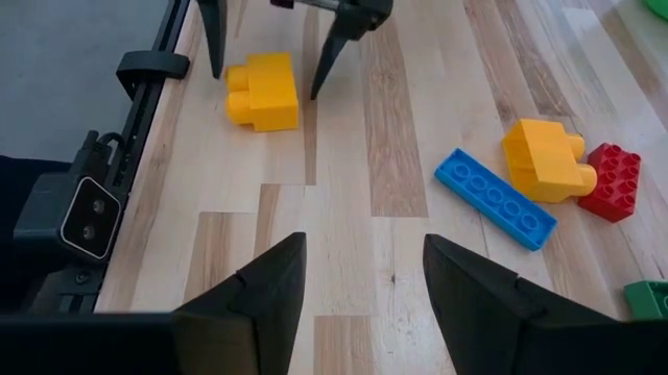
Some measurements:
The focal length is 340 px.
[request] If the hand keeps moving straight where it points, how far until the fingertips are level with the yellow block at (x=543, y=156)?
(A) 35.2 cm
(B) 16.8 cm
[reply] (B)
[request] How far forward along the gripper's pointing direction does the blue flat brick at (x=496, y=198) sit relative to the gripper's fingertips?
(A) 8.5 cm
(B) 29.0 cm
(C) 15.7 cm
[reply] (C)
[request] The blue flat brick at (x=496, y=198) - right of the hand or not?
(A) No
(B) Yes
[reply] (B)
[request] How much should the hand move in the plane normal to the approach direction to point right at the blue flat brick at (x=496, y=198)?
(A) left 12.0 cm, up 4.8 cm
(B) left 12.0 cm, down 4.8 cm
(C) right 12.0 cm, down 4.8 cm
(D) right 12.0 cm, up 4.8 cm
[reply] (C)
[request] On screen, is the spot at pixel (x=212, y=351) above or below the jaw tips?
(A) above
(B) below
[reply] (B)
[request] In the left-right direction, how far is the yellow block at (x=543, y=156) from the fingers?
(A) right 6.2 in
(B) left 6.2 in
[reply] (A)
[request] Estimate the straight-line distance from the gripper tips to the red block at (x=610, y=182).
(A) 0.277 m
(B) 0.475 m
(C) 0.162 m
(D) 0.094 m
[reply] (A)
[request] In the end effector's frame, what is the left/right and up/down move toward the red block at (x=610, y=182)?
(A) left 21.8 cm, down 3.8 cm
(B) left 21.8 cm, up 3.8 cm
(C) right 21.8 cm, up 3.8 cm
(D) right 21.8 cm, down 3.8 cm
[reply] (D)
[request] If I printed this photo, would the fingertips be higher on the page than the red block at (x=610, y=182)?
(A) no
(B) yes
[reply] (A)
